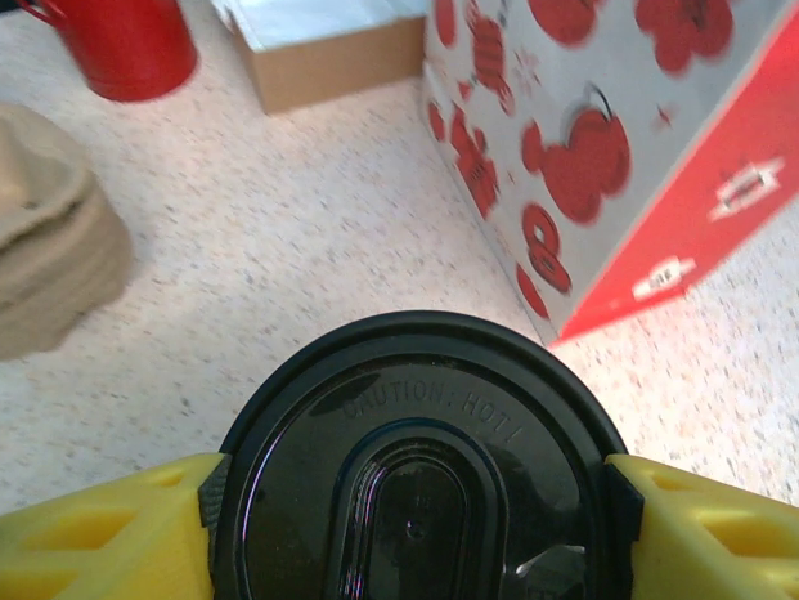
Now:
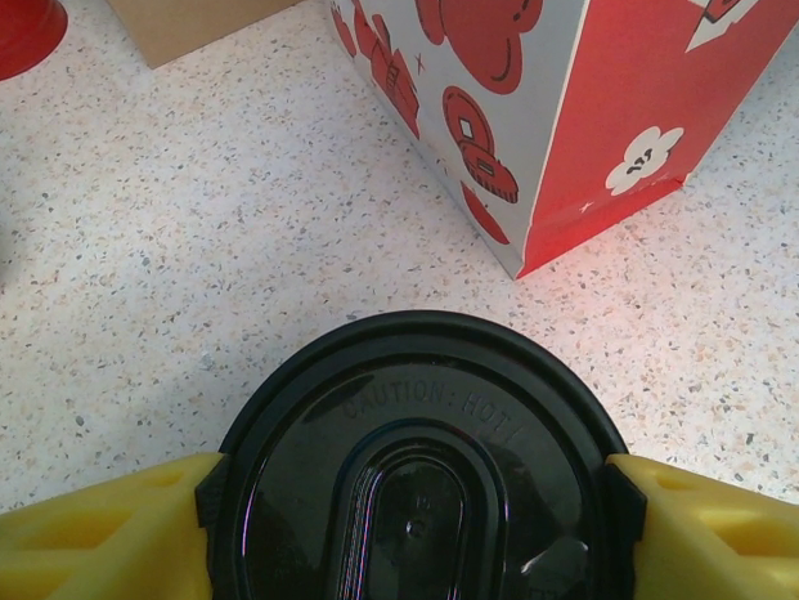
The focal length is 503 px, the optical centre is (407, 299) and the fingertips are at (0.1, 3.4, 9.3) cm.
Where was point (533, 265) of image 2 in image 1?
[563, 339]
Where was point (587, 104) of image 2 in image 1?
[638, 247]
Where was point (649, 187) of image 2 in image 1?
[661, 294]
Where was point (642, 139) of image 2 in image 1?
[666, 267]
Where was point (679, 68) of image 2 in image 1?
[701, 230]
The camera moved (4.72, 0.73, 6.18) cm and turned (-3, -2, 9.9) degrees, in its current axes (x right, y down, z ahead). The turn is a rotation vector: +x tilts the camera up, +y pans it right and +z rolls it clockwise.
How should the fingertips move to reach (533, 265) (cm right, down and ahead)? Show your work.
In image 1: (563, 339)
Lens distortion: small
Without the rotation = (563, 339) rotated by (3, 2, -9.9) degrees = (584, 284)
Disparity in x = 584 - 533 = 51 px
Pixels from centre = 584 - 407 = 177 px
Depth = (focal length * move right - pixels from centre * move ahead) / disparity = (503 * 4.72 - 177 * 6.18) / 51 = (2374.16 - 1093.86) / 51 = 1280.3 / 51 = 25.1 cm
Right of the camera = (x - centre x) * depth / focal length = (533 - 407) * 25.1 / 503 = 6.3 cm
Down from the camera = (y - centre y) * depth / focal length = (265 - 299) * 25.1 / 503 = -1.7 cm
Offset = (right, down, depth) - fingertips = (6.3, -1.7, 25.1) - (0.1, 3.4, 9.3) = (6.2, -5.1, 15.8) cm
Between the fingers? no
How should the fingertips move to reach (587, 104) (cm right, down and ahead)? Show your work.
In image 1: (638, 247)
Lens distortion: small
Without the rotation = (638, 247) rotated by (3, 2, -9.9) degrees = (647, 178)
Disparity in y = 178 - 104 = 74 px
Pixels from centre = 178 - 299 = -121 px
Depth = (focal length * move down - pixels from centre * move ahead) / disparity = (503 * 0.73 - (-121) * 6.18) / 74 = (367.19 - (-747.78)) / 74 = 1114.97 / 74 = 15.1 cm
Right of the camera = (x - centre x) * depth / focal length = (587 - 407) * 15.1 / 503 = 5.4 cm
Down from the camera = (y - centre y) * depth / focal length = (104 - 299) * 15.1 / 503 = -5.9 cm
Offset = (right, down, depth) - fingertips = (5.4, -5.9, 15.1) - (0.1, 3.4, 9.3) = (5.3, -9.3, 5.8) cm
Between the fingers? no
